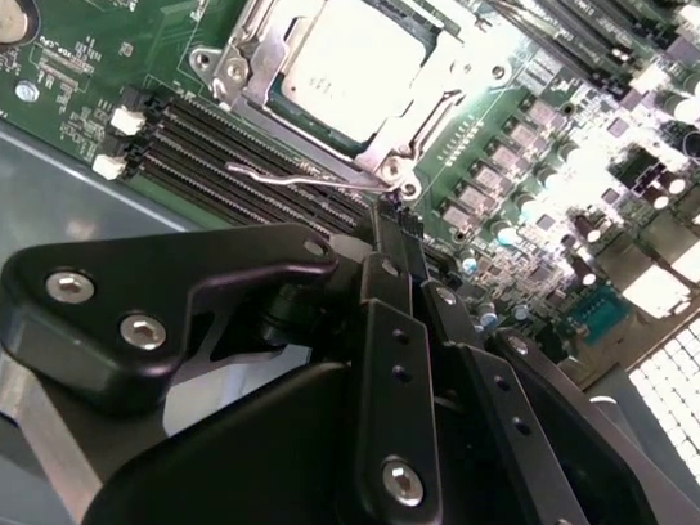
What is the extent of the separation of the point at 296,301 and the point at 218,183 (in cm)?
11.8

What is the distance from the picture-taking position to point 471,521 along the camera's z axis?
71mm

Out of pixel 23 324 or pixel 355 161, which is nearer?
pixel 23 324

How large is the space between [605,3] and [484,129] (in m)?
0.057

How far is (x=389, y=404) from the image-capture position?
0.247ft

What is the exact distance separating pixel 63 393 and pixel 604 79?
0.193 meters

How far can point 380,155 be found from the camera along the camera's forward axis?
0.648 ft

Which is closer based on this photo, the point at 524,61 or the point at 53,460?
the point at 53,460

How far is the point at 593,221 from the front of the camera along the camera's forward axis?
0.219 metres

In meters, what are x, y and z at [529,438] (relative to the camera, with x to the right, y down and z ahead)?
(0.029, 0.028, 0.082)

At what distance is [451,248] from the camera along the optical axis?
0.227 meters

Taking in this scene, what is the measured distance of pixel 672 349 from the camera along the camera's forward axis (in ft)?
0.666

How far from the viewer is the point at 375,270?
0.117m

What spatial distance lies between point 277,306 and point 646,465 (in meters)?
0.076

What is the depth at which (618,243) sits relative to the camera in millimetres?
222

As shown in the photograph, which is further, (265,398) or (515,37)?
(515,37)

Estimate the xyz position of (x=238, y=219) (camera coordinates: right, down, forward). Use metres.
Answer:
(-0.048, -0.019, 0.219)
